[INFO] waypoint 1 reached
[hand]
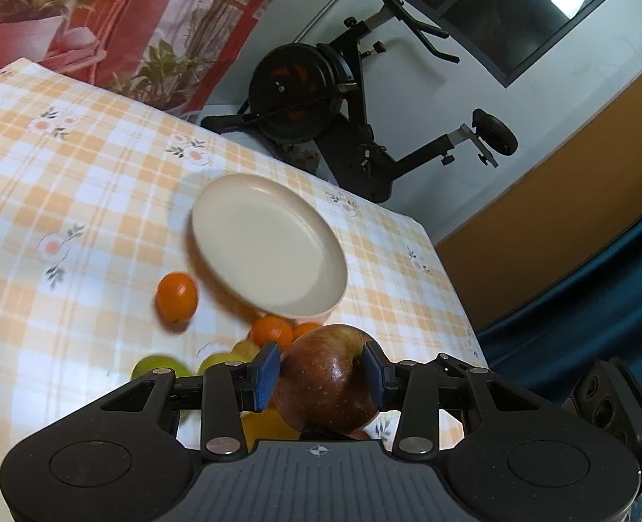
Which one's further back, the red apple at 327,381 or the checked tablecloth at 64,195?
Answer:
the checked tablecloth
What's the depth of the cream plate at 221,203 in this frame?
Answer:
about 34.5 cm
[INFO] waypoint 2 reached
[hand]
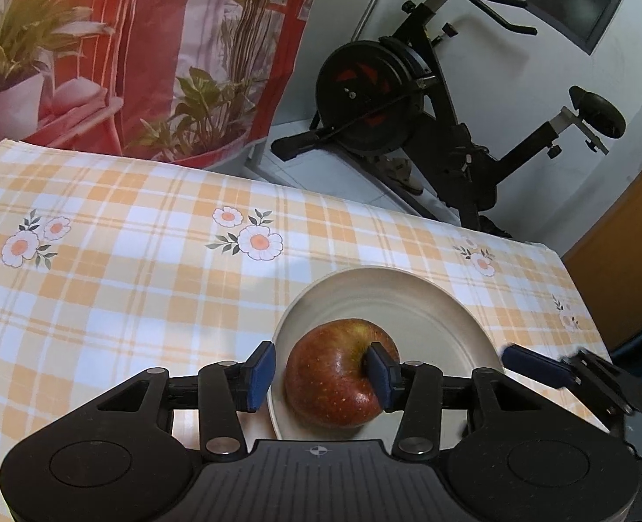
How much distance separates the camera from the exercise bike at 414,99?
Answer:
about 100.9 cm
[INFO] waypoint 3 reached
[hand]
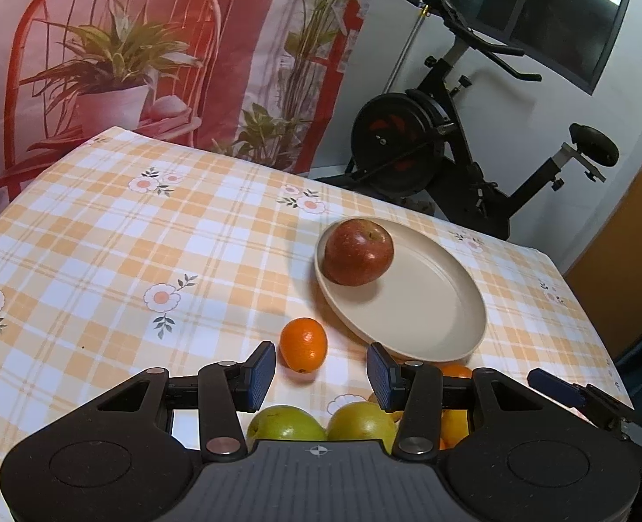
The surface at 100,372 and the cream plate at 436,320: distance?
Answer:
about 30.5 cm
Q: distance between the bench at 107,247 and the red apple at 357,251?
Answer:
about 23.2 cm
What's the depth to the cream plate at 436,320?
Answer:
about 31.7 cm
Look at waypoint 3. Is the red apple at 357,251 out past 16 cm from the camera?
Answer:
yes
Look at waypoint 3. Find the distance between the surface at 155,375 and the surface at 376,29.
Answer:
about 160.6 cm
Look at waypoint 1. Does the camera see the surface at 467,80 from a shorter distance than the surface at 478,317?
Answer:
no
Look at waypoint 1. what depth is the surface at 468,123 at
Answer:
about 125.1 cm
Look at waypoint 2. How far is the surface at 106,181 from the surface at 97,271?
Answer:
about 10.8 cm
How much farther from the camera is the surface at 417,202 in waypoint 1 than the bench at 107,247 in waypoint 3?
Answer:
123.5 cm
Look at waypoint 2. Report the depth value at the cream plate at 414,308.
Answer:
about 26.3 cm
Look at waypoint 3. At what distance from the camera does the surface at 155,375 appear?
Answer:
about 8.6 cm
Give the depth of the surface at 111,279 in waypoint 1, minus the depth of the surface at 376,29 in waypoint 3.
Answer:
-98.3 cm
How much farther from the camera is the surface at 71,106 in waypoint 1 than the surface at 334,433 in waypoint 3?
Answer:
11.2 cm
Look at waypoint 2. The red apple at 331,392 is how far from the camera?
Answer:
about 14.6 cm
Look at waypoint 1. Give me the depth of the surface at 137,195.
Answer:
about 29.3 cm
